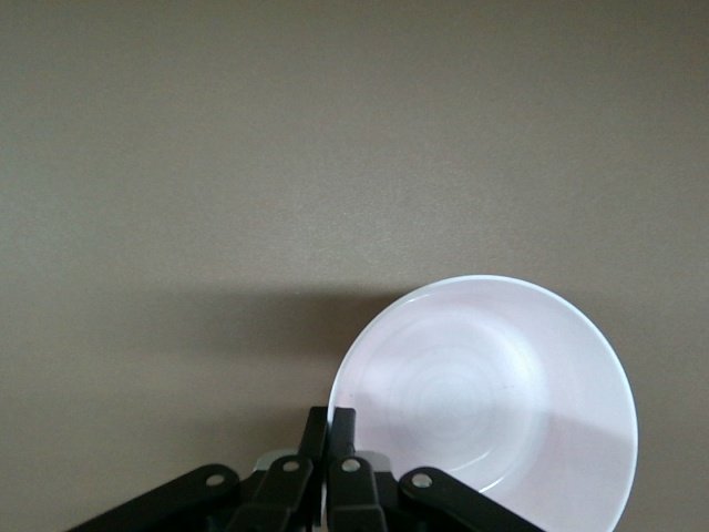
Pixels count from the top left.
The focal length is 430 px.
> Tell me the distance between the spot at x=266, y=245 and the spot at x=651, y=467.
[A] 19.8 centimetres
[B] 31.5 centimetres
[A]
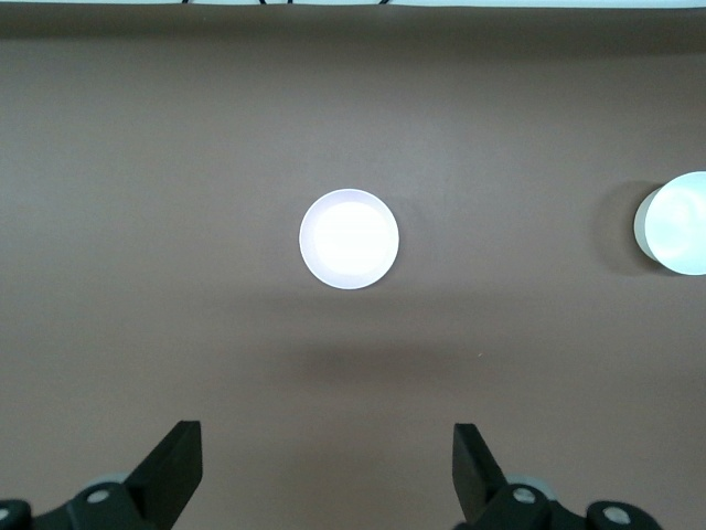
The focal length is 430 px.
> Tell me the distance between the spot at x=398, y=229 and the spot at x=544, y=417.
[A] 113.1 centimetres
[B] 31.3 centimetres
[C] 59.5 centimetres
[B]
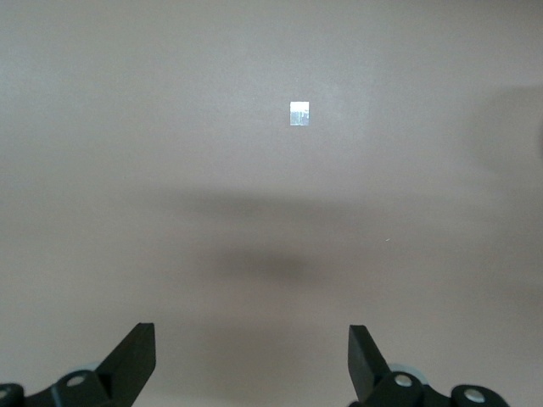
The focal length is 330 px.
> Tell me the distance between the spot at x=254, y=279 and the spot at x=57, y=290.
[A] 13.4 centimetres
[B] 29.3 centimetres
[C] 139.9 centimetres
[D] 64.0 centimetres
[B]
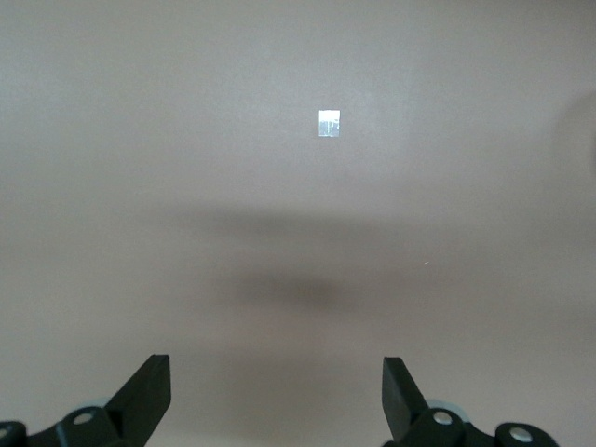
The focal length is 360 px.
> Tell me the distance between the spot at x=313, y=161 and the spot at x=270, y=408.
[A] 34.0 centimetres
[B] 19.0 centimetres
[A]
